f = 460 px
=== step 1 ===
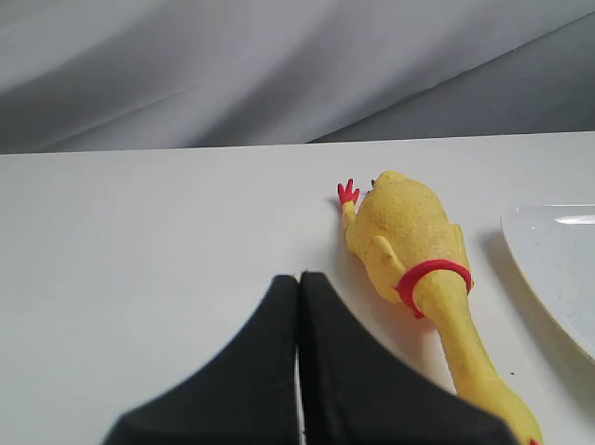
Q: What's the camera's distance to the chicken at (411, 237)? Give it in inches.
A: 13.2 inches
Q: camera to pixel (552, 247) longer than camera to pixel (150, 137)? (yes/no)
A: no
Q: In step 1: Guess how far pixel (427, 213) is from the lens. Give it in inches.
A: 13.7 inches
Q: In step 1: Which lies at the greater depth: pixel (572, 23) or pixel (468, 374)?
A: pixel (572, 23)
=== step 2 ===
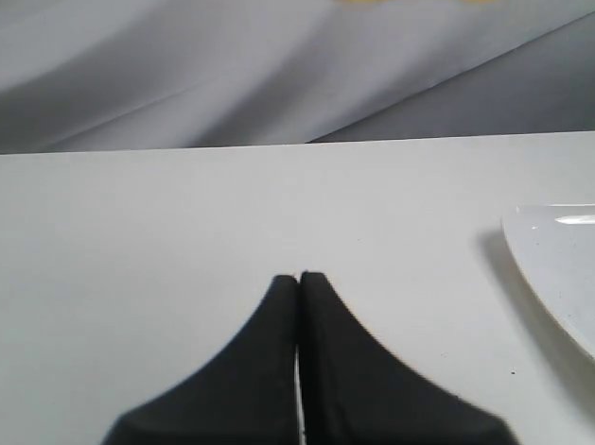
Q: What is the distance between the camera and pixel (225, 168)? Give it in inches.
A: 23.3 inches
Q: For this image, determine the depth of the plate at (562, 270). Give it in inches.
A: 15.7 inches
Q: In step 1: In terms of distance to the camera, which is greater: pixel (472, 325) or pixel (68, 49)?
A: pixel (68, 49)
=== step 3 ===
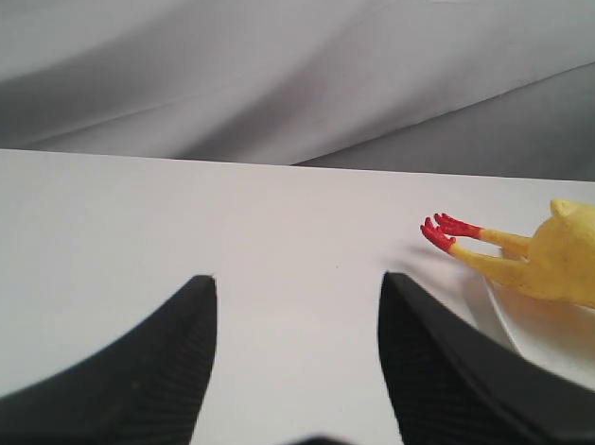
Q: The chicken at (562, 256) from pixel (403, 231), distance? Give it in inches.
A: 6.8 inches
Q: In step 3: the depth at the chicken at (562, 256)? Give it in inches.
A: 14.8 inches
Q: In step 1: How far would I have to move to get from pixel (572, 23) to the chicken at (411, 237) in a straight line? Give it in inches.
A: 22.7 inches
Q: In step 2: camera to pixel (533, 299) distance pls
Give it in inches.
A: 14.9 inches
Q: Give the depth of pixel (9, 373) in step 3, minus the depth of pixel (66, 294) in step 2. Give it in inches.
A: -2.9 inches
